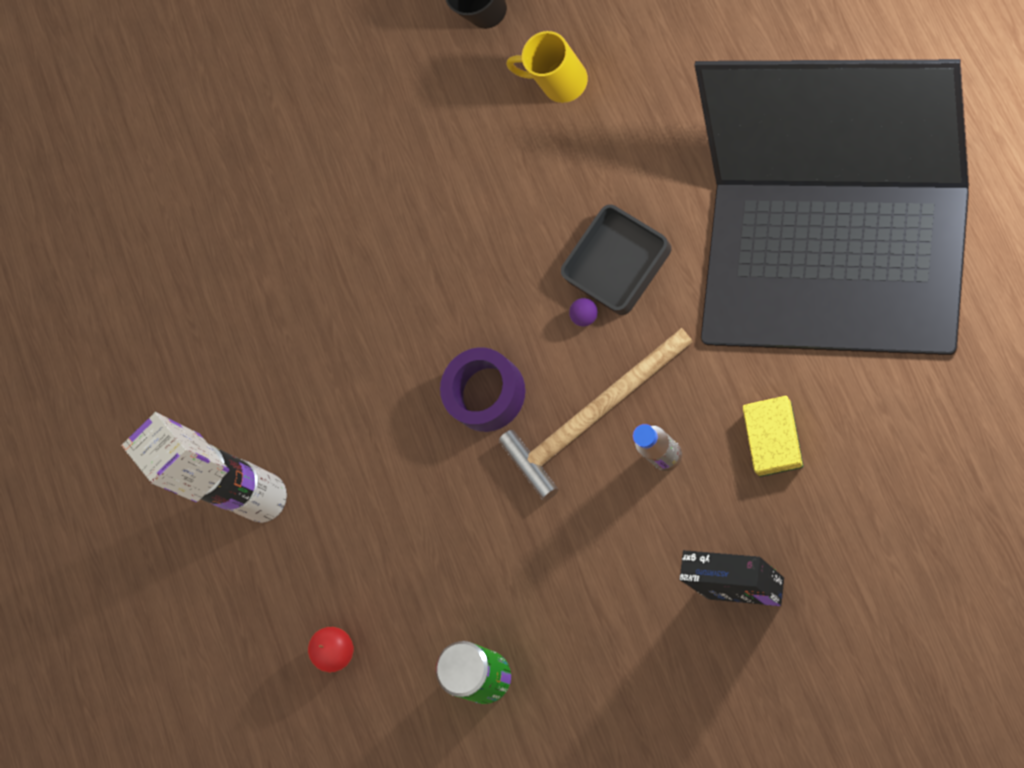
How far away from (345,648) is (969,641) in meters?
0.855

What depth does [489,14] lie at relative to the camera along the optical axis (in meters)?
3.009

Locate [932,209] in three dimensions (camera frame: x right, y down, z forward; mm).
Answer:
(574, -238, 2766)

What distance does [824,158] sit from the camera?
2785 millimetres

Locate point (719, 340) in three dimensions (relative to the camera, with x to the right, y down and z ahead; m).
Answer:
(0.288, -0.060, 2.815)

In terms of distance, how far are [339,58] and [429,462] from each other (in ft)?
2.193

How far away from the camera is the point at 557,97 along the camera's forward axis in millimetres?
2975

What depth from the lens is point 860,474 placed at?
272.0 centimetres

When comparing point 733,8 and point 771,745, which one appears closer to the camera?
point 771,745

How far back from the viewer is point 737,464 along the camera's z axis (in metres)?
2.776

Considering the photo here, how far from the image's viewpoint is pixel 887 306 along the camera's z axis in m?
2.753

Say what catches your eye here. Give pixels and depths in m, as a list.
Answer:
- laptop (836, 204): 2.810 m

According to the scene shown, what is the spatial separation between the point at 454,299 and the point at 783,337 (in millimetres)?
496

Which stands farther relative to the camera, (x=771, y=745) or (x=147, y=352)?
(x=147, y=352)

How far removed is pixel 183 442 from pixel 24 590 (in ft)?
1.837

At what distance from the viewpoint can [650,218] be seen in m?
2.905

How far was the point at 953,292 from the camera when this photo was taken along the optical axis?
2.730 metres

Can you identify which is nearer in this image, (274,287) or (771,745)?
(771,745)
